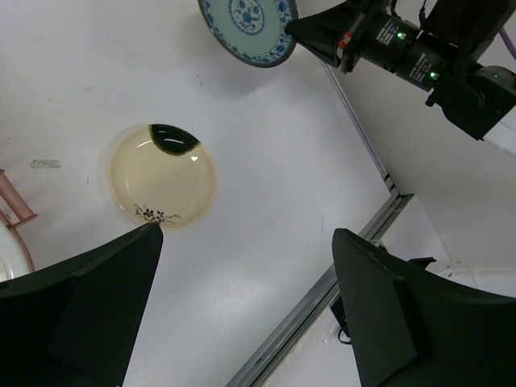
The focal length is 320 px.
Question: Does the blue patterned plate seen at <247, 27> appear to the left or to the right of the cream plate seen at <162, 169> in the frame?
Answer: right

Question: If the gripper moves 600 millimetres straight forward, do its fingertips undershoot the position level with the blue patterned plate seen at <247, 27>?
Answer: no

Question: On screen, must the blue patterned plate seen at <247, 27> move down or up to reach the cream plate seen at <162, 169>?
Answer: down

